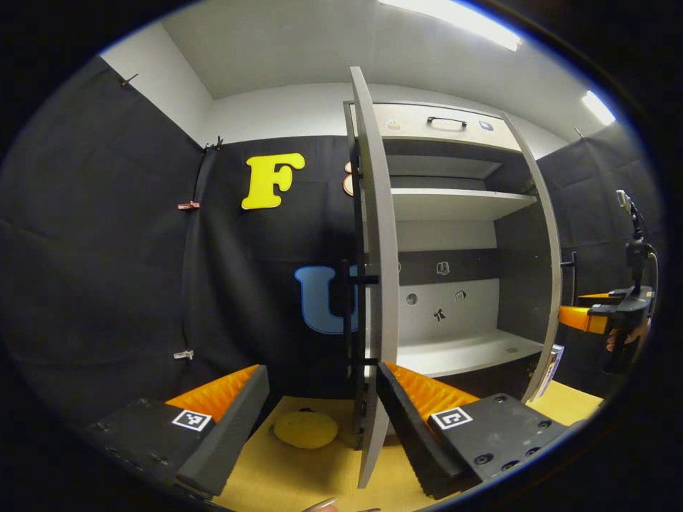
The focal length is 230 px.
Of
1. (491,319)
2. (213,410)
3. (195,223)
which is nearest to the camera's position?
(213,410)

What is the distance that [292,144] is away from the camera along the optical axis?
1.006m

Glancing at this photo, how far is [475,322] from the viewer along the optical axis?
672 mm

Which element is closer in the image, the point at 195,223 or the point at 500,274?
the point at 500,274

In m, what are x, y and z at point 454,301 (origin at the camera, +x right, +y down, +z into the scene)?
(0.383, 0.168, 0.684)

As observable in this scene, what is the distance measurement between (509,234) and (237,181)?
3.739 feet

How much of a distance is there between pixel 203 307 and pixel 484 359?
1.034 m

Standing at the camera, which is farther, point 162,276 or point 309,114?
point 309,114

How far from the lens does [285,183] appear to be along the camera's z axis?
96.4 cm

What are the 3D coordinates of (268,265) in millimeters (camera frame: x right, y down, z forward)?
(-303, 45, 911)

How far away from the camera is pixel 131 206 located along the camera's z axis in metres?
0.518

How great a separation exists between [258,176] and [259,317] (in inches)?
28.48

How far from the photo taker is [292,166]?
98.3cm

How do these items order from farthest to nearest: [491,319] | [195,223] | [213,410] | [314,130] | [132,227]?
[314,130], [195,223], [491,319], [132,227], [213,410]

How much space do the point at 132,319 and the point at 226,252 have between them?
0.512 meters

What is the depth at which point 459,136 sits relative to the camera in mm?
463

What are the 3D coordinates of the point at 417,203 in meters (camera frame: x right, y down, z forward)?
(0.197, -0.152, 0.545)

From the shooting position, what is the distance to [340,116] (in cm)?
122.2

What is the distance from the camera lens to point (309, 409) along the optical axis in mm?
718

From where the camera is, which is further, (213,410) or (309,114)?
(309,114)

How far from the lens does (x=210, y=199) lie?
90.4 cm

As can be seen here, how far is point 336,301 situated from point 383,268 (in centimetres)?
76.2

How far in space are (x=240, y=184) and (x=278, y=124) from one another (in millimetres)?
647
